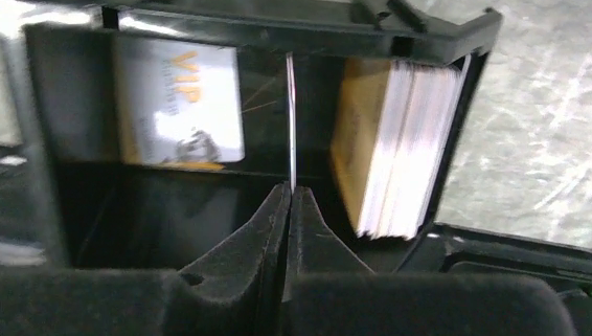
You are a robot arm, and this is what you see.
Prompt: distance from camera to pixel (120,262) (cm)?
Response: 20.9 centimeters.

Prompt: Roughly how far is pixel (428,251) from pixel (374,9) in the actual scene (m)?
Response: 0.188 meters.

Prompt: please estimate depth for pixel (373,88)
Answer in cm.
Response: 18.5 centimeters.

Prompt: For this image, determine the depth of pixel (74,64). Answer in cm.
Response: 17.3 centimeters.

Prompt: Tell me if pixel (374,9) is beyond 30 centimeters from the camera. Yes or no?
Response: No.

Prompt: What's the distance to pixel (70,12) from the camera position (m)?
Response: 0.129 meters.

